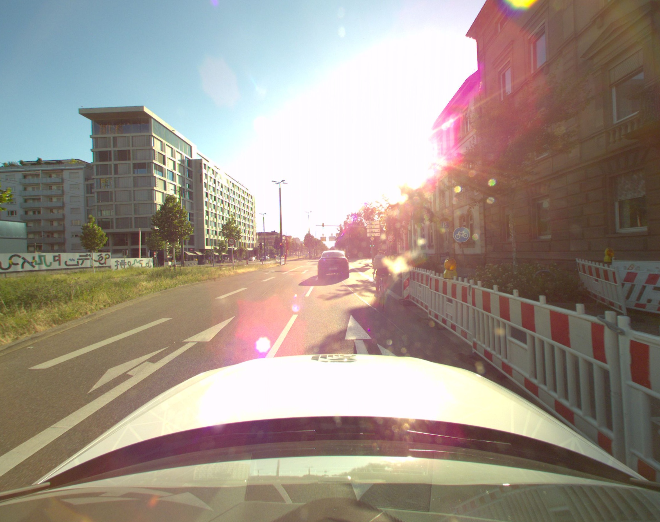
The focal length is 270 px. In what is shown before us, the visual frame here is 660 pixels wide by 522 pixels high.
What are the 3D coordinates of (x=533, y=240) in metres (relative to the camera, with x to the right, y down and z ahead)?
(9.62, -0.95, 12.87)

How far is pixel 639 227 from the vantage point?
858 cm

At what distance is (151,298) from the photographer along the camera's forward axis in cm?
993

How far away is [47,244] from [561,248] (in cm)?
9731

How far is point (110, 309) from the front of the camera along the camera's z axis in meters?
7.55

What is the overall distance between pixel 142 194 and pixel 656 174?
76406 mm

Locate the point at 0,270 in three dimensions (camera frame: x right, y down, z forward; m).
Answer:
(-36.09, 0.99, 29.92)

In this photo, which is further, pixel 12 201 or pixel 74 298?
pixel 12 201

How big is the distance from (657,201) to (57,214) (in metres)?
96.6

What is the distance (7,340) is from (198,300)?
4612 mm

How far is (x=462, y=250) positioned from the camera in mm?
20361

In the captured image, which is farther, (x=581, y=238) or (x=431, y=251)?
(x=431, y=251)

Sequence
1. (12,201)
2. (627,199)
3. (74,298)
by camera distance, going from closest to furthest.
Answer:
(74,298) < (12,201) < (627,199)

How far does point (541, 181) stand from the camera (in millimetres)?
12013

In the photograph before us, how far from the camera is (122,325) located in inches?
241

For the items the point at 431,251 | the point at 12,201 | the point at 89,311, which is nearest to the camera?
the point at 89,311

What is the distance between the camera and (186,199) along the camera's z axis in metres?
75.6

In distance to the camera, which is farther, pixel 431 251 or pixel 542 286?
pixel 431 251

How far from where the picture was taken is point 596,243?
9707mm

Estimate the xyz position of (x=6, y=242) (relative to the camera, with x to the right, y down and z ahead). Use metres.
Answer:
(-52.90, -2.94, 44.47)

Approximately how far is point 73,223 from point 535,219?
300ft

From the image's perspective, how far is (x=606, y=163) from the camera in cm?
919

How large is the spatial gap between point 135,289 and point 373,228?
31.1 metres
